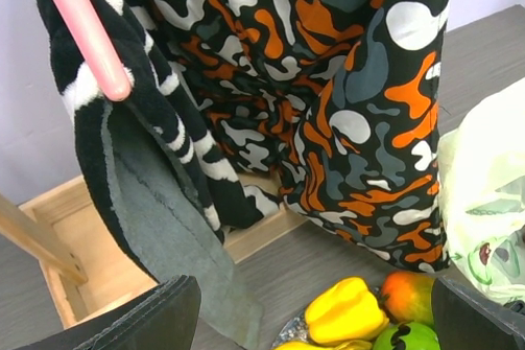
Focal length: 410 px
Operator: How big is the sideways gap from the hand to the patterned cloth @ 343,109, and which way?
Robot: 0.022 m right
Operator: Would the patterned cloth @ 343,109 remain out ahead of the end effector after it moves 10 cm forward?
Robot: yes
